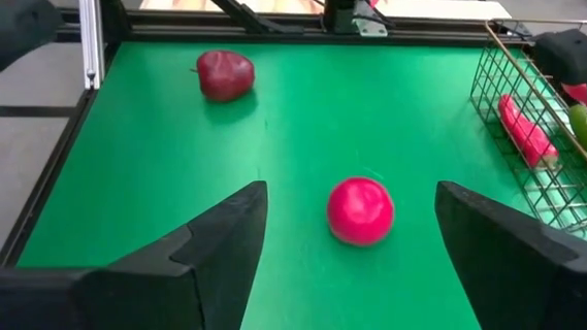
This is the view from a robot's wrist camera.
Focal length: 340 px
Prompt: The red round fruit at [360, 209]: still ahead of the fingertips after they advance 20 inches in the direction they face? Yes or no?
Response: no

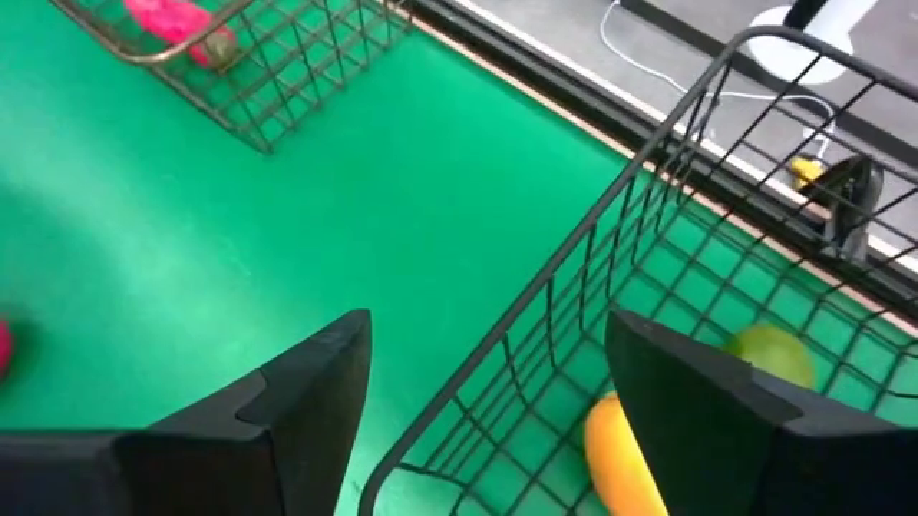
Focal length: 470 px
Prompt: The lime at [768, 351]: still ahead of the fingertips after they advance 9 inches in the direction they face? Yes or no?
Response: no

